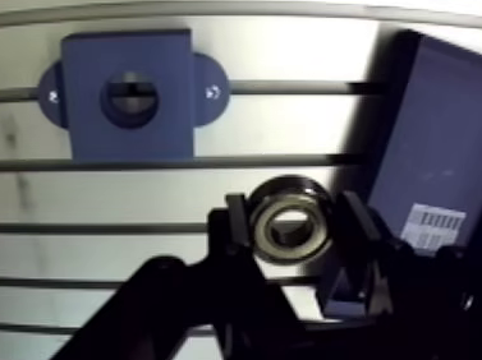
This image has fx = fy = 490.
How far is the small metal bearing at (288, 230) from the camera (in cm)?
18.6
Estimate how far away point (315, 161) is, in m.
0.330
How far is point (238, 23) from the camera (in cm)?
28.7
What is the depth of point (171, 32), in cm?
26.9
